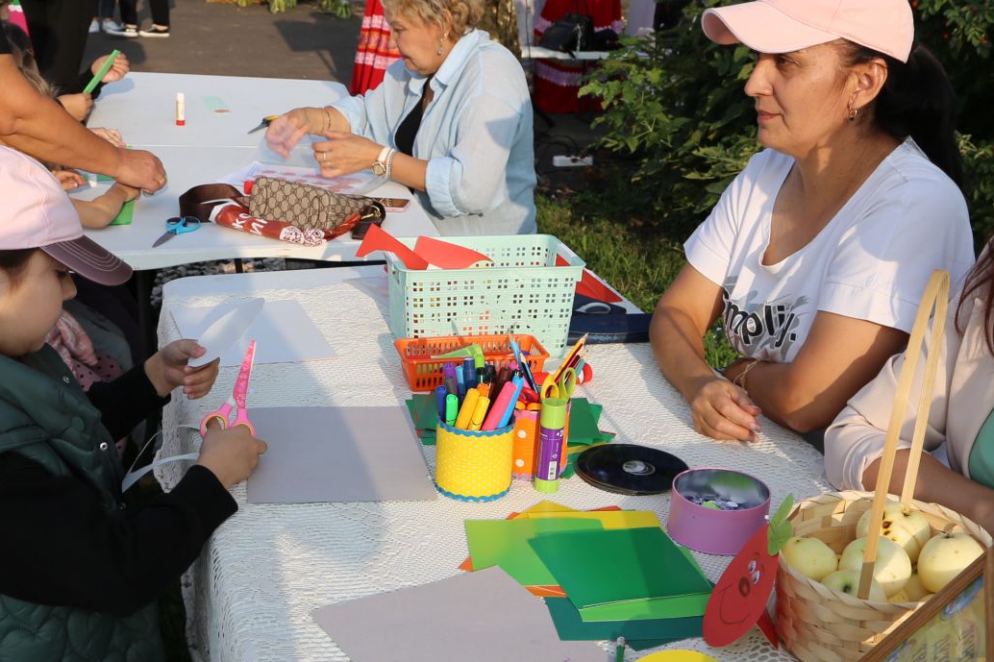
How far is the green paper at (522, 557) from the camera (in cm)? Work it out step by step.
Edge pixels: (465, 532), (602, 528)
True size ≈ 20.2 cm
Apparent size = √((602 - 465)² + (532 - 528)²) = 137 px
Focal length ≈ 1190 px
Distance from the camera = focal length × true size / apparent size = 1190 × 20.2 / 137 = 175.5 cm
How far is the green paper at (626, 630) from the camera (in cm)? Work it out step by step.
Edge pixels: (551, 615), (701, 635)
True size ≈ 19.6 cm
Apparent size = √((701 - 551)² + (635 - 615)²) = 151 px
Distance from the camera = focal length × true size / apparent size = 1190 × 19.6 / 151 = 154.5 cm
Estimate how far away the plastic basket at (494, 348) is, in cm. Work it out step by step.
Edge pixels: (400, 362), (550, 355)
True size ≈ 28.5 cm
Apparent size = √((550 - 400)² + (362 - 355)²) = 150 px
Distance from the camera = focal length × true size / apparent size = 1190 × 28.5 / 150 = 226.1 cm
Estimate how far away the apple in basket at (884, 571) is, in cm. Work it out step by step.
Edge pixels: (840, 557), (905, 599)
True size ≈ 9.4 cm
Apparent size = √((905 - 840)² + (599 - 557)²) = 77 px
Distance from the camera = focal length × true size / apparent size = 1190 × 9.4 / 77 = 145.3 cm
